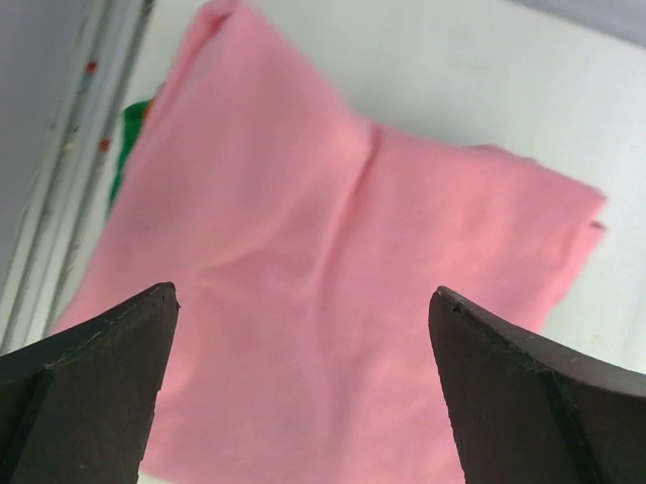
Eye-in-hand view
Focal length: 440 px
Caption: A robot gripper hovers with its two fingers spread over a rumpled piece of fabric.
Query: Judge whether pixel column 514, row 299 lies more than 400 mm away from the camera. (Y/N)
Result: N.
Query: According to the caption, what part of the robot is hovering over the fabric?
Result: Gripper
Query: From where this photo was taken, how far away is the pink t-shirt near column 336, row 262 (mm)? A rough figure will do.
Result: 227 mm.
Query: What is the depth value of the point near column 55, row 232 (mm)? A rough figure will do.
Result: 287 mm.
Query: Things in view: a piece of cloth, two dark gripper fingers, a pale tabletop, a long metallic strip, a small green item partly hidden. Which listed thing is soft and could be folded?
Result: Cloth
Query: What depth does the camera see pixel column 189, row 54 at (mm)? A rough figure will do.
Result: 170 mm.
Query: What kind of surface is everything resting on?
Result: It is resting on a plain, whitish flat surface.
